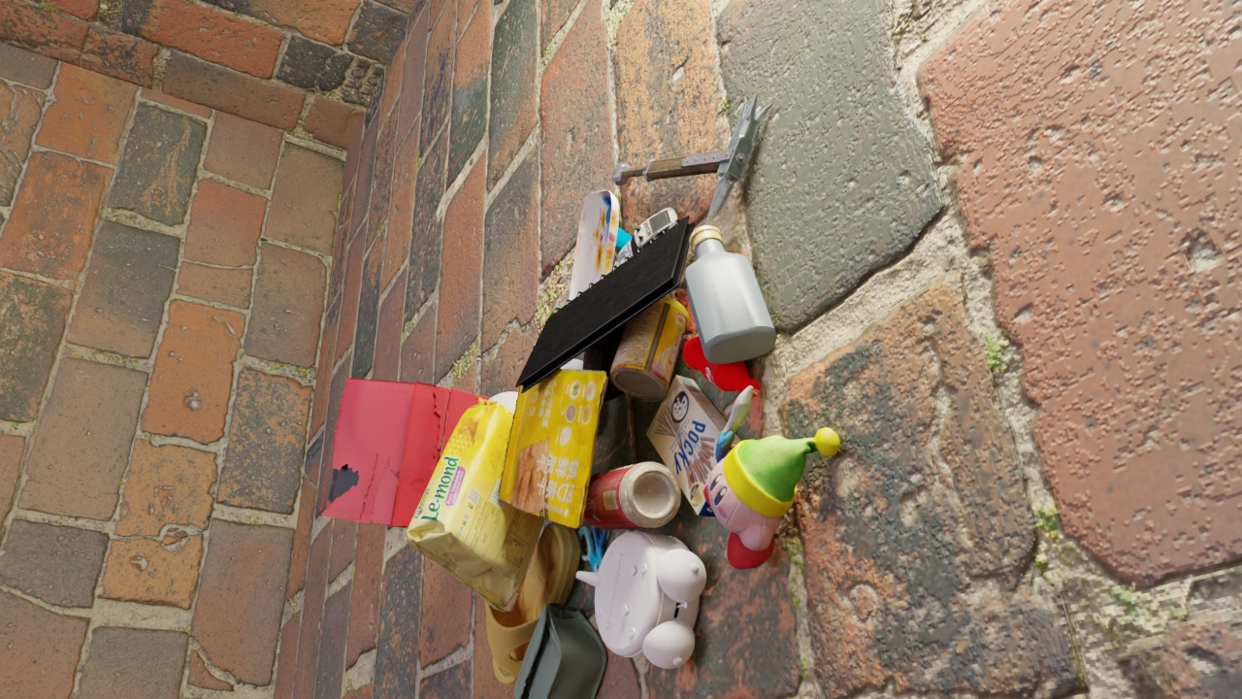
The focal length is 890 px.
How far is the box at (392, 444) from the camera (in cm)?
132.1
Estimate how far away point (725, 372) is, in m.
0.886
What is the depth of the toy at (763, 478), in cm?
79.3
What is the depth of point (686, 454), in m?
0.915
